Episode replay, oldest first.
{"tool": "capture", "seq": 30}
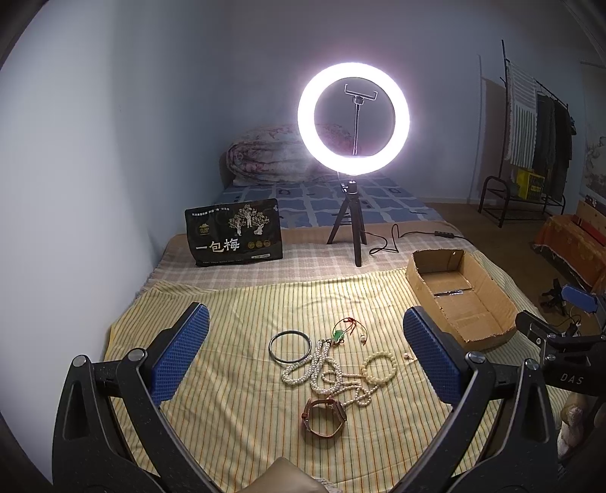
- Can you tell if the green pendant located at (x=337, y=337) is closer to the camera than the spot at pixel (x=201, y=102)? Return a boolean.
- true
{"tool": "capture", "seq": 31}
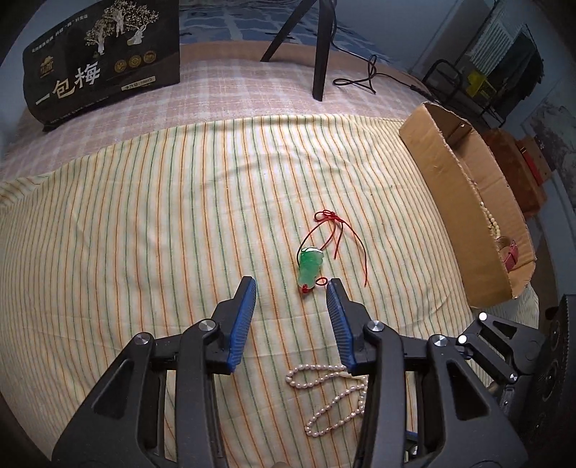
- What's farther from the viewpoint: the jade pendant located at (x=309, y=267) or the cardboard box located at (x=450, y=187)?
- The cardboard box, I'd say.
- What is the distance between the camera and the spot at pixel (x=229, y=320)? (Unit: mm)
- It's about 81 mm away.
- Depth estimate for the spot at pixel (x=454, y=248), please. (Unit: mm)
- Depth: 202 mm.
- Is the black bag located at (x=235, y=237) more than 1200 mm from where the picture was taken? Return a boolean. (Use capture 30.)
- false
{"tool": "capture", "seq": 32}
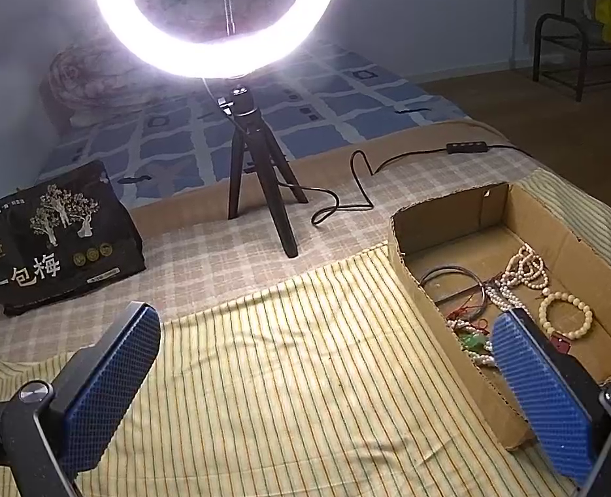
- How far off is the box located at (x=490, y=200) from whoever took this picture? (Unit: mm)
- 434 mm from the camera.
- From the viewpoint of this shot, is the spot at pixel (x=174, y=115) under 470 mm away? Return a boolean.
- false
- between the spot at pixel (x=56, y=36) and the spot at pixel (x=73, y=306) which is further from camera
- The spot at pixel (x=56, y=36) is further.
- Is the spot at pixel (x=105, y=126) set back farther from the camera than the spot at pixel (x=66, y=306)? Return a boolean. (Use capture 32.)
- true
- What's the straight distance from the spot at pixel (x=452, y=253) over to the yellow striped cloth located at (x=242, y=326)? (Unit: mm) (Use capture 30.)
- It comes to 493 mm.
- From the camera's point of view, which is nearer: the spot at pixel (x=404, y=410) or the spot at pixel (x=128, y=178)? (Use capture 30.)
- The spot at pixel (x=404, y=410) is closest.
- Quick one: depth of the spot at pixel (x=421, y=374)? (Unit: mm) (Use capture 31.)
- Roughly 58 mm.
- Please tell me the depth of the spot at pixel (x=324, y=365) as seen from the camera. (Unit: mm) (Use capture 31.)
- Its depth is about 129 mm.
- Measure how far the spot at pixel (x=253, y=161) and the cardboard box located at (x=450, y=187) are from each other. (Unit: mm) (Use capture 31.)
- Straight line: 207 mm.
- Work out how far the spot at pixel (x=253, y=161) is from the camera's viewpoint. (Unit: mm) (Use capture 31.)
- It's 183 mm away.
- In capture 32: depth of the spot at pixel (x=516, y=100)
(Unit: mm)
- Depth: 1570 mm.
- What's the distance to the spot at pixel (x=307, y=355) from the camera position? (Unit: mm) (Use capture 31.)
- Looks like 131 mm.
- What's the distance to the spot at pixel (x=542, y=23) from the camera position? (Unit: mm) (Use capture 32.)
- The depth is 1493 mm.
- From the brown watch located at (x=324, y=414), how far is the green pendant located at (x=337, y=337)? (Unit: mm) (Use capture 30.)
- Around 139 mm, point to point.
